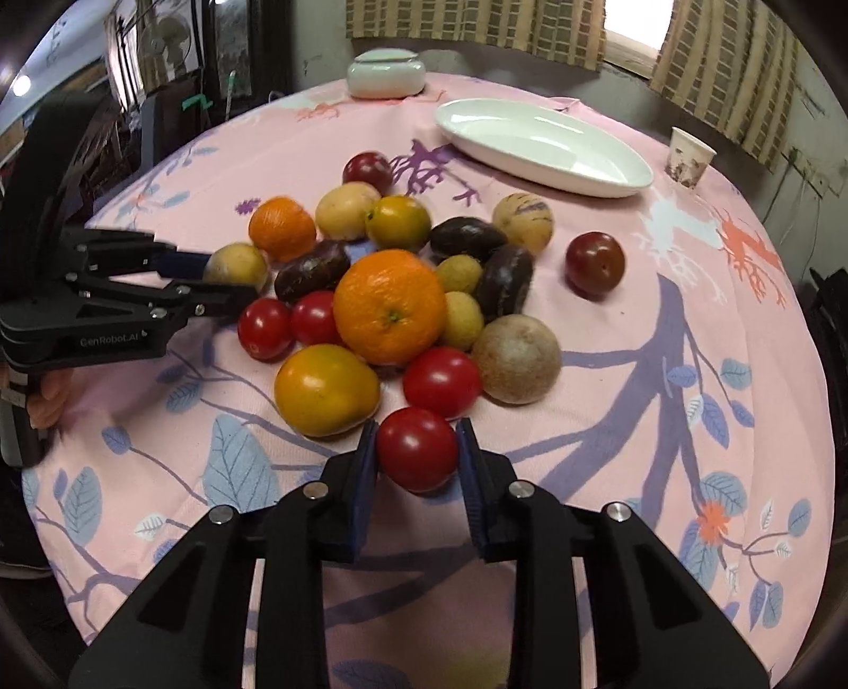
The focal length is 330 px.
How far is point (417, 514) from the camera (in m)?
0.113
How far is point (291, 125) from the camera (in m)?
0.347
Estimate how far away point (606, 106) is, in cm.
69.6
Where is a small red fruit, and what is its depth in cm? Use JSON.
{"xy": [266, 336], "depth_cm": 14.1}
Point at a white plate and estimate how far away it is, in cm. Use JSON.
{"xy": [546, 147], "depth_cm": 31.7}
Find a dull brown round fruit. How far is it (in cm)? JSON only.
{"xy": [517, 350], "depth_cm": 12.8}
